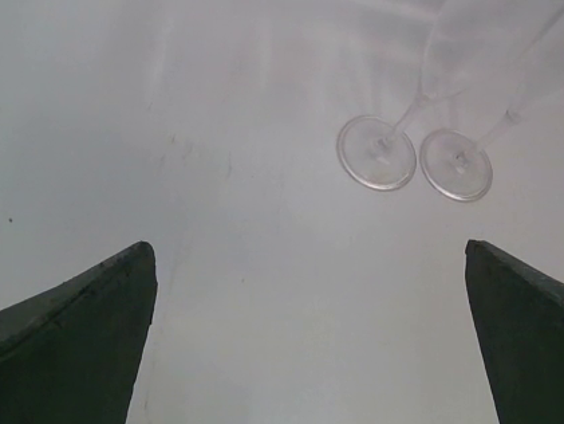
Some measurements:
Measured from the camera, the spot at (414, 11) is fifty-one centimetres away.
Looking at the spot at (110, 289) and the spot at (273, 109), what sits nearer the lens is the spot at (110, 289).
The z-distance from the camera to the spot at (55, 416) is ten centimetres.
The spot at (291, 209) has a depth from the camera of thirty-nine centimetres.
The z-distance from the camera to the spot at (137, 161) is thirty-eight centimetres.
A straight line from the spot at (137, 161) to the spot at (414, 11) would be thirty-one centimetres long.
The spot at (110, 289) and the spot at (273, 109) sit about thirty-two centimetres from each other.
